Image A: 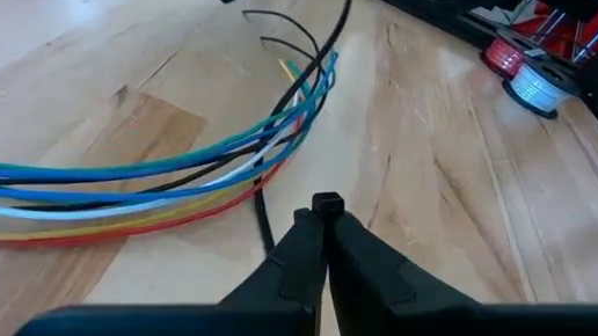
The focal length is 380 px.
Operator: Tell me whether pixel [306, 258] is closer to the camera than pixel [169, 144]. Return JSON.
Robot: {"answer": true}
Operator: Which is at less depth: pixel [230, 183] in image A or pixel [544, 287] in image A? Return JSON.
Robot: {"answer": "pixel [230, 183] in image A"}
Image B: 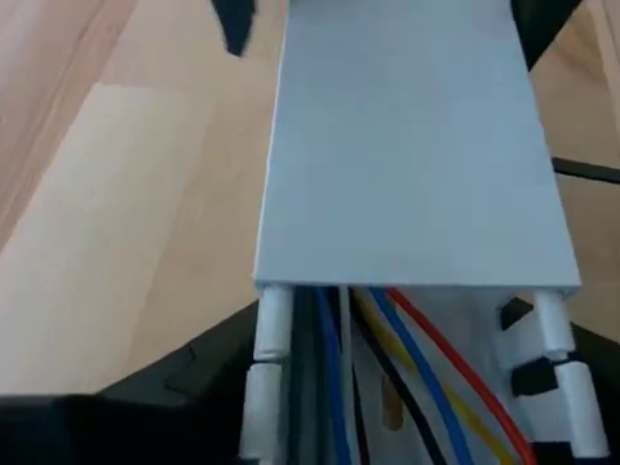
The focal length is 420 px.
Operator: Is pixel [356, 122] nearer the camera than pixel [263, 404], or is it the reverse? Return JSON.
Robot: {"answer": "pixel [263, 404]"}
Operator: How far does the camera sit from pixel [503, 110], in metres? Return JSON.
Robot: {"answer_m": 0.087}
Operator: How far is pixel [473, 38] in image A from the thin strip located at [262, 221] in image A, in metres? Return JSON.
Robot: {"answer_m": 0.453}
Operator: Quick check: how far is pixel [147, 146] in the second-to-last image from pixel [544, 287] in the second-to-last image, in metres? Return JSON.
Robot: {"answer_m": 0.229}
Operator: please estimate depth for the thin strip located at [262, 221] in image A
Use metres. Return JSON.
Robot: {"answer_m": 0.171}
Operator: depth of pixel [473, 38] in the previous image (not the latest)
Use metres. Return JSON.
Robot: {"answer_m": 0.496}
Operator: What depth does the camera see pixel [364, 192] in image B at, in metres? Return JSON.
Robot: {"answer_m": 0.080}
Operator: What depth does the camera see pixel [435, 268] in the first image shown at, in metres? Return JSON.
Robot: {"answer_m": 0.194}
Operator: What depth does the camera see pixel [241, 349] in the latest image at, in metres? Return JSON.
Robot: {"answer_m": 0.074}
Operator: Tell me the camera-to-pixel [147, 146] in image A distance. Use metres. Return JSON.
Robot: {"answer_m": 0.175}
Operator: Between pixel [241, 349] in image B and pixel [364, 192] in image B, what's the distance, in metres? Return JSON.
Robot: {"answer_m": 0.037}
